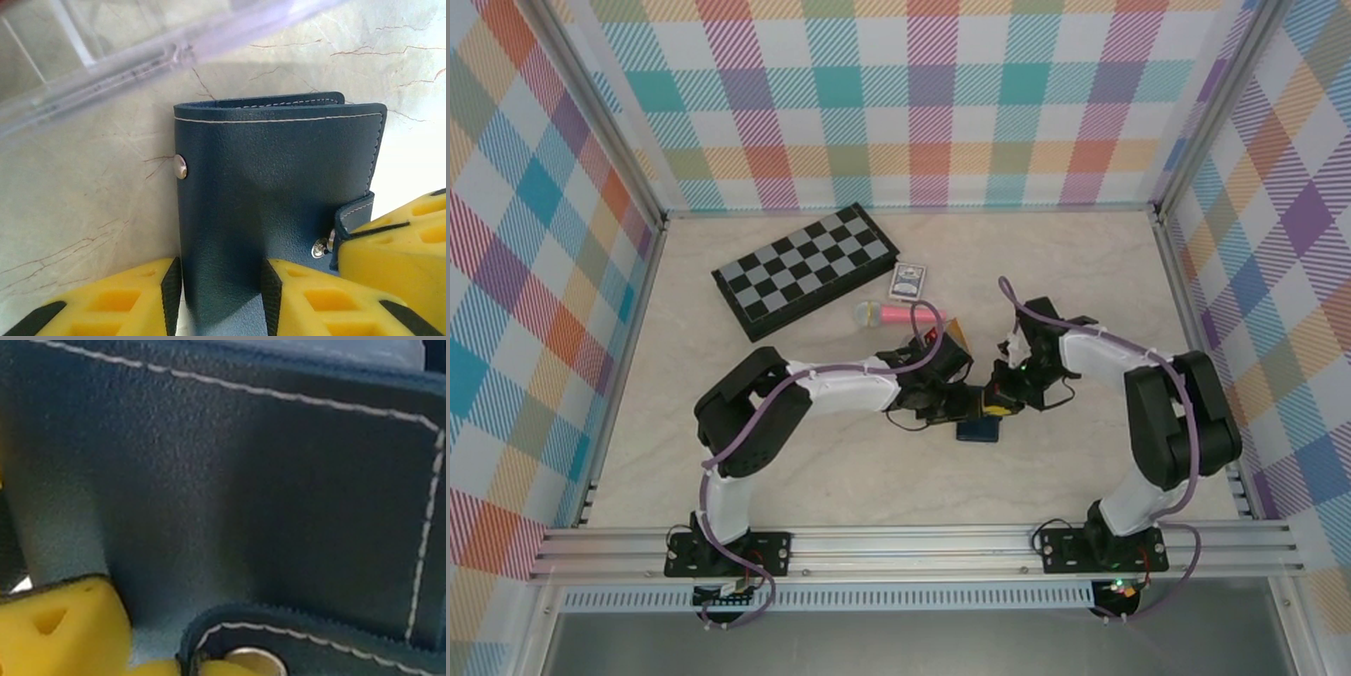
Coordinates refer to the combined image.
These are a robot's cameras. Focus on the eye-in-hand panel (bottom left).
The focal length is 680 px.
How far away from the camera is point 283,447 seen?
75 millimetres

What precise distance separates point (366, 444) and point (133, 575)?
0.158 feet

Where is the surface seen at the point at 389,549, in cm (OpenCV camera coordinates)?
(1.8, 0.4, 7.7)

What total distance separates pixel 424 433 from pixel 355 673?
0.035 metres

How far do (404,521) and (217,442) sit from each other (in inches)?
0.89

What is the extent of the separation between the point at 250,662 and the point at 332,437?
3.7 centimetres

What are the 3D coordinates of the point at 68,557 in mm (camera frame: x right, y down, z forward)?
(-26, 8, 114)

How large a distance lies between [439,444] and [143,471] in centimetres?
3.9

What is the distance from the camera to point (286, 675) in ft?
0.302

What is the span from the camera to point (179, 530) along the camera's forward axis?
92 mm

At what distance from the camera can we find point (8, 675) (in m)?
0.090

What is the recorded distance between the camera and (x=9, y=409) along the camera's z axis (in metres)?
0.097

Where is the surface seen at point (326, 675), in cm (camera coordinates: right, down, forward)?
(1.3, 2.1, 9.0)

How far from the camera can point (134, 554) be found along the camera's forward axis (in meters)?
0.101

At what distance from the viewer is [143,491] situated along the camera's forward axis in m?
0.092

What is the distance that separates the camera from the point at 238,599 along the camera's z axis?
94mm

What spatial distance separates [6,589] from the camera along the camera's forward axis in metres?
0.137
